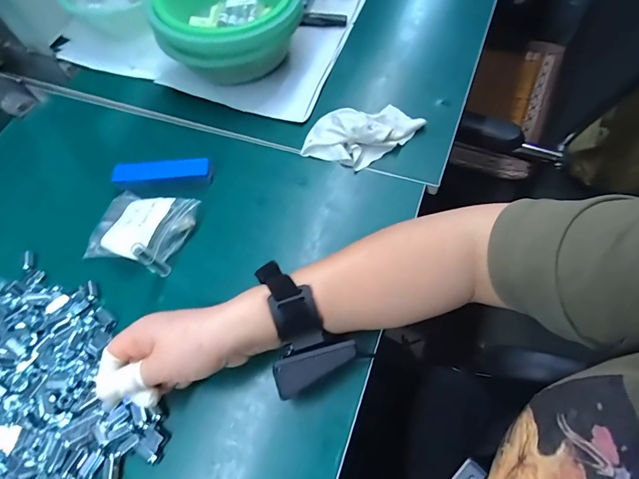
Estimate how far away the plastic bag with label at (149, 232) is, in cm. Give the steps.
Edge pixels: (83, 257), (200, 201)
True size ≈ 13.8 cm
Size in pixels = √((200 − 83)² + (257 − 201)²) = 130 px
Focal length ≈ 380 px
Depth = focal length × true size / size in pixels = 380 × 13.8 / 130 = 40.3 cm
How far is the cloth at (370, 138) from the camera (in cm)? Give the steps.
Edge pixels: (300, 154), (426, 122)
True size ≈ 15.2 cm
Size in pixels = √((426 − 300)² + (154 − 122)²) = 130 px
Depth = focal length × true size / size in pixels = 380 × 15.2 / 130 = 44.4 cm
